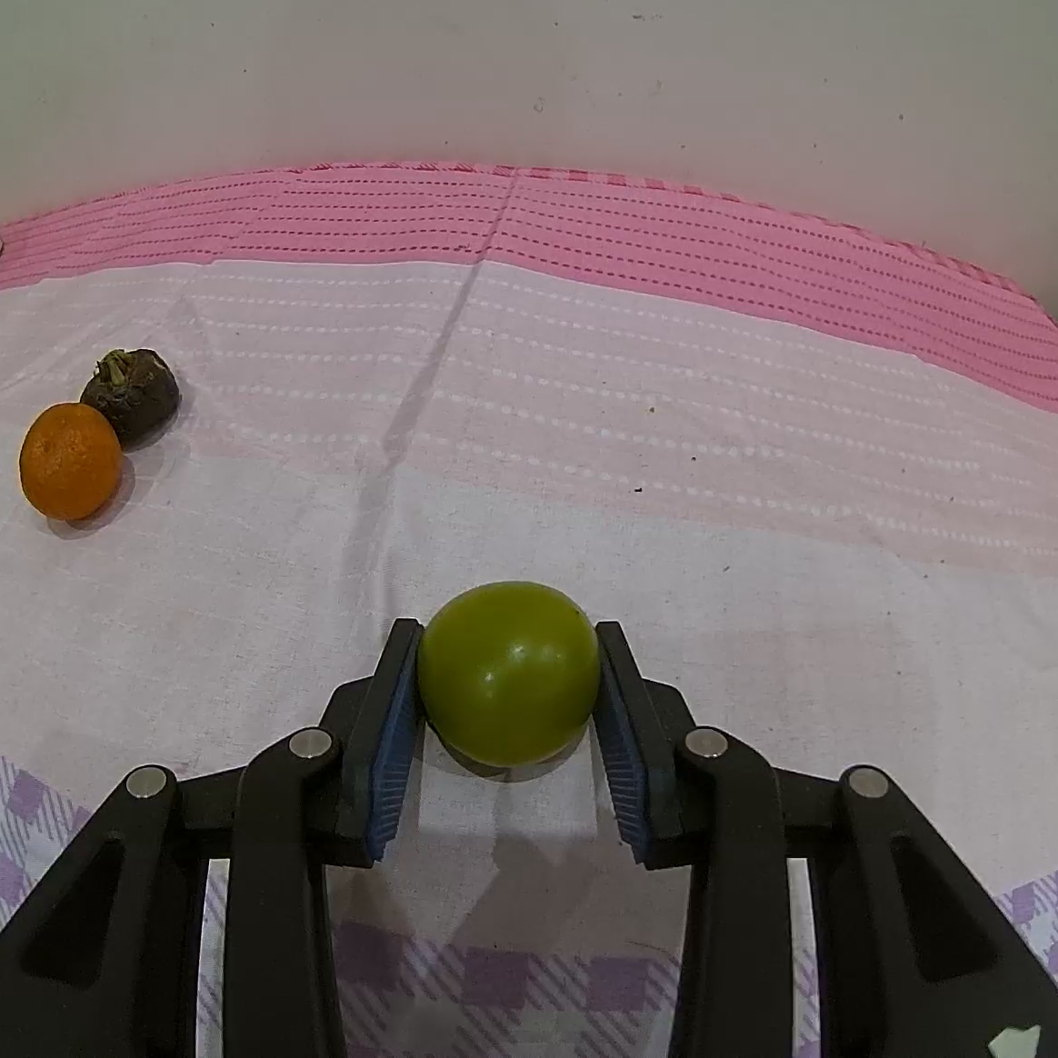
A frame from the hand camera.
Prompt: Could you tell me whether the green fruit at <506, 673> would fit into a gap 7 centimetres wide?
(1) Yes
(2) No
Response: 1

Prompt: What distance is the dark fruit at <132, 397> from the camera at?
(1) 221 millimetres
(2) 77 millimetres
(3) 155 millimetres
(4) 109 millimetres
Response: 3

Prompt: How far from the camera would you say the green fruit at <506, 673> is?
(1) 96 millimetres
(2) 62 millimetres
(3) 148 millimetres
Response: 1

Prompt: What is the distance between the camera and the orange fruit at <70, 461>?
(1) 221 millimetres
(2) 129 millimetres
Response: 2

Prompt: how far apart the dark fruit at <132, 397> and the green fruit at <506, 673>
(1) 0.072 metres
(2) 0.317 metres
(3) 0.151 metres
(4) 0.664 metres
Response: 3

